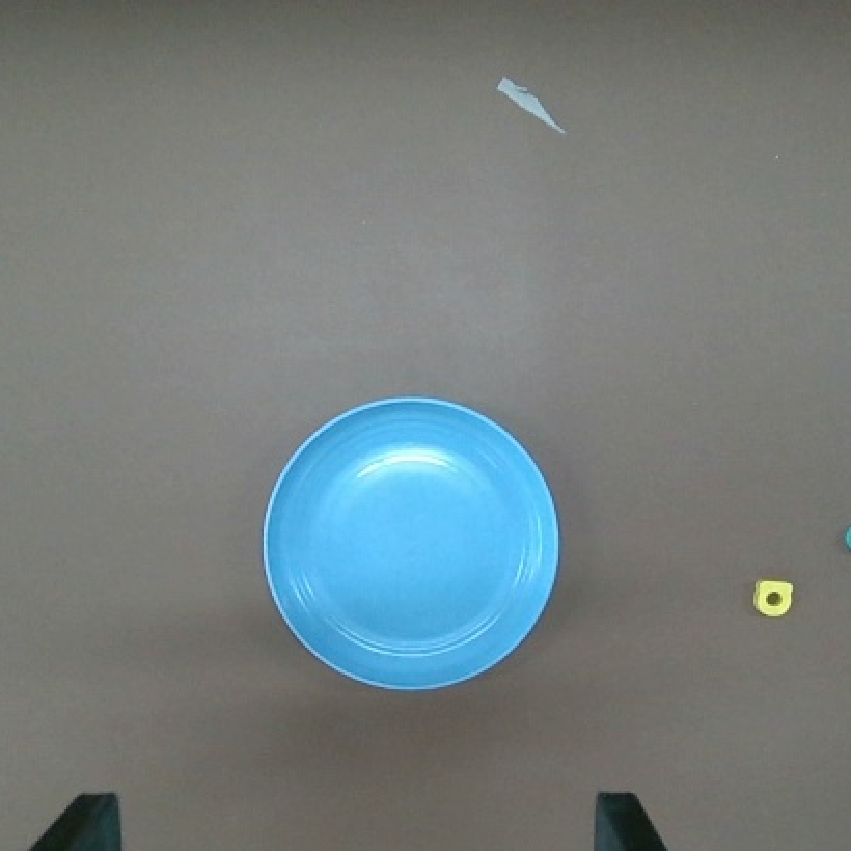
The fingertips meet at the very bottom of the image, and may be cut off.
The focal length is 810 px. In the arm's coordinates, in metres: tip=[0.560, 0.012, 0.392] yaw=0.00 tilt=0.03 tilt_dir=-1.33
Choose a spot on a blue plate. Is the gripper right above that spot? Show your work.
Blue plate: at (412, 517)
Where the gripper would land: (392, 530)
Offset right in the picture ≈ 0.013 m
Offset up in the picture ≈ 0.008 m
Picture right, in the arm's axes = (cos(yaw), sin(yaw)) = (cos(0.00), sin(0.00)) = (1.000, 0.000)
Picture up, in the arm's axes = (-sin(yaw), cos(yaw)) = (0.000, 1.000)
Move = offset right · picture right + offset up · picture up = 0.013 · (1.000, 0.000) + 0.008 · (0.000, 1.000) = (0.013, 0.008) m
Goal = tip + move = (0.560, 0.012) + (0.013, 0.008) = (0.573, 0.020) m
Length of the move = √(0.013² + 0.008²) = 0.015 m
Lined up (within 0.02 m)? 0.015 < 0.02, so yes
